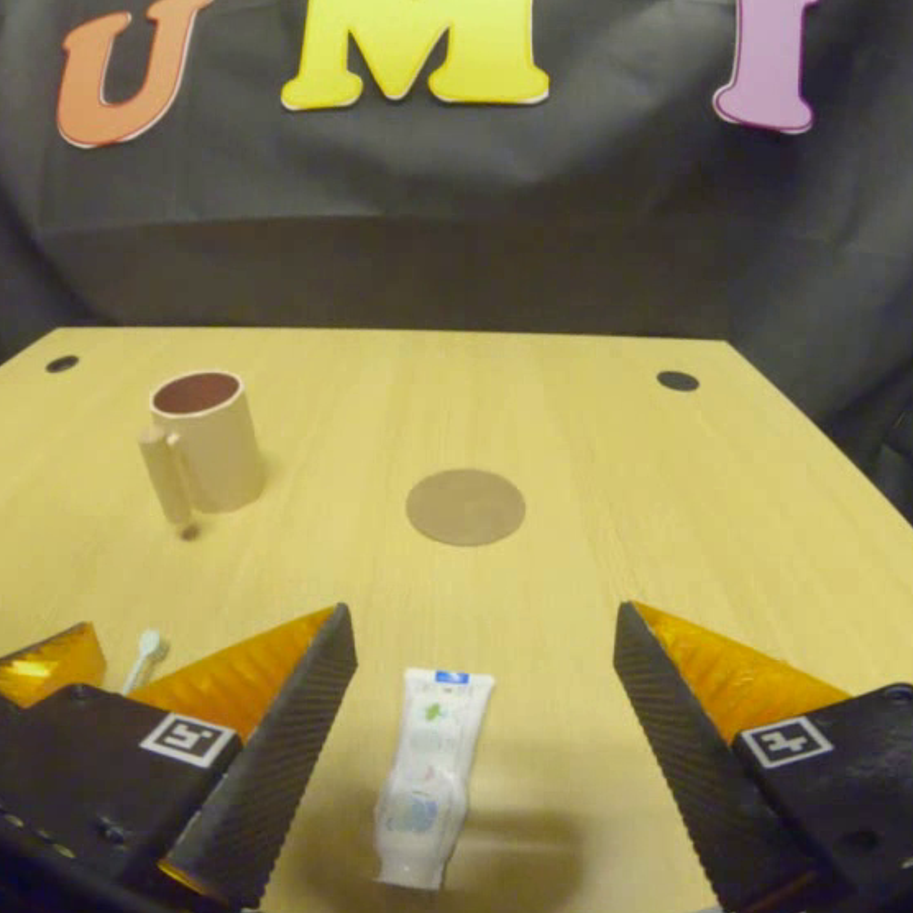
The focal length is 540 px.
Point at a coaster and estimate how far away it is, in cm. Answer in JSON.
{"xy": [465, 508], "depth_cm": 41.0}
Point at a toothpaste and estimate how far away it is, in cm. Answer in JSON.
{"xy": [421, 808], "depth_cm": 18.8}
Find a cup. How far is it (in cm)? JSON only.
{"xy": [202, 434], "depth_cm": 34.6}
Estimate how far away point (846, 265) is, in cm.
64.8
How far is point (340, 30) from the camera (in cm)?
53.1
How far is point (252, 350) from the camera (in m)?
0.69
